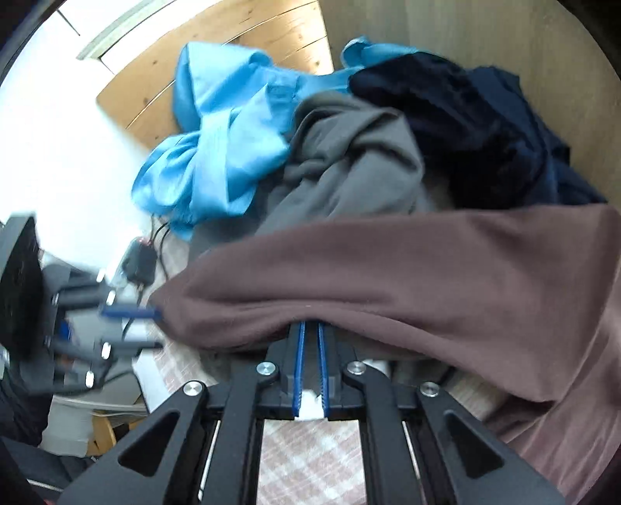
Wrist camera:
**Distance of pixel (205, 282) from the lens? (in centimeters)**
Approx. 14 cm.

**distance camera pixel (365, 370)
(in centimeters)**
Approx. 7 cm.

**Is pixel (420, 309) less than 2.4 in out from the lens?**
No.

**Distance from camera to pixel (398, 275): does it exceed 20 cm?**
No.

